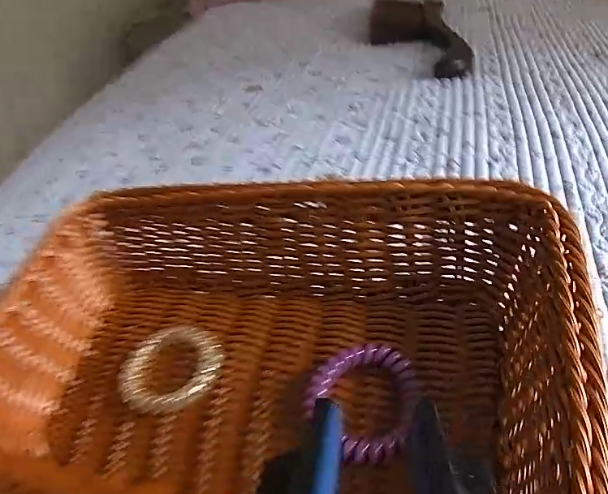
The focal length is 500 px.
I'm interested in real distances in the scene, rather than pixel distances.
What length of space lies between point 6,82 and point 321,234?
1.33 metres

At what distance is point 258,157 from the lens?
422 millimetres

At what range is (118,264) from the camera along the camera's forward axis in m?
0.31

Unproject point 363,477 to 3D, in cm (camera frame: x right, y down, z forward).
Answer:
(2.2, 9.2, 18.5)

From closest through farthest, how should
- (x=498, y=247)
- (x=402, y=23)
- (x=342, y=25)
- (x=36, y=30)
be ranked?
(x=498, y=247) → (x=402, y=23) → (x=342, y=25) → (x=36, y=30)

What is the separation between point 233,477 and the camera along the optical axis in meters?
0.20

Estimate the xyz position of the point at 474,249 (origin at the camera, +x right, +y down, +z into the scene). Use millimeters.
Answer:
(84, 1, 236)

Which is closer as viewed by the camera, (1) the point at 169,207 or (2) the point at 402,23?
(1) the point at 169,207

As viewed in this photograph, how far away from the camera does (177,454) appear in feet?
0.69

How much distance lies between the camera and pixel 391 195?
0.24 metres

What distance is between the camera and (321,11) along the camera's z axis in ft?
2.57

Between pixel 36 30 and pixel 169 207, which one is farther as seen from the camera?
pixel 36 30

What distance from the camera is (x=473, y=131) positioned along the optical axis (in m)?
0.39

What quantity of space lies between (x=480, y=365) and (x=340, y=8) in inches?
28.94

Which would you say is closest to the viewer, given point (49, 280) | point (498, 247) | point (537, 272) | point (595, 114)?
point (537, 272)

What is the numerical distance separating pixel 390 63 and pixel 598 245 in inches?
13.91

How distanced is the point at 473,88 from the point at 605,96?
0.449 ft

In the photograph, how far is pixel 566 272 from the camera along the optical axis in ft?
0.58

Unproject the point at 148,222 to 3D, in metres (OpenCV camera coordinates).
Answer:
(-0.094, -0.016, 0.291)

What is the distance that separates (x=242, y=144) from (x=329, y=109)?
9.3cm

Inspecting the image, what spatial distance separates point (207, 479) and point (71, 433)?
0.09 meters

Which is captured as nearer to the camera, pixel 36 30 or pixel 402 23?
pixel 402 23

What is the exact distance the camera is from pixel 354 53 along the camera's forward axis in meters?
0.59
